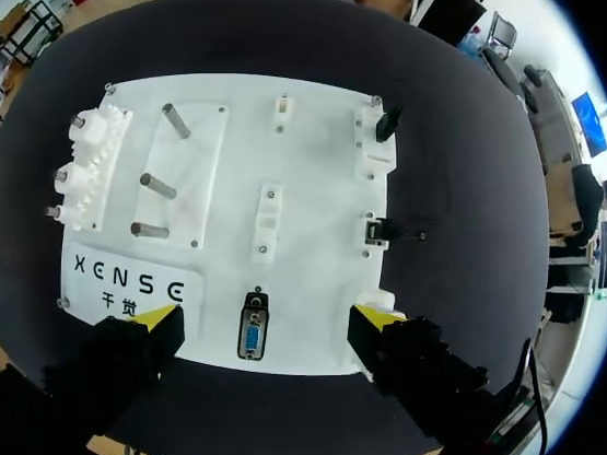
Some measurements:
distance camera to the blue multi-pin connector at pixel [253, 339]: 11 cm
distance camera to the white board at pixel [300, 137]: 18 cm
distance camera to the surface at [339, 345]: 17 cm
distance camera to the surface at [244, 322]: 12 cm
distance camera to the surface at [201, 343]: 15 cm
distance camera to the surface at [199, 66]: 18 cm
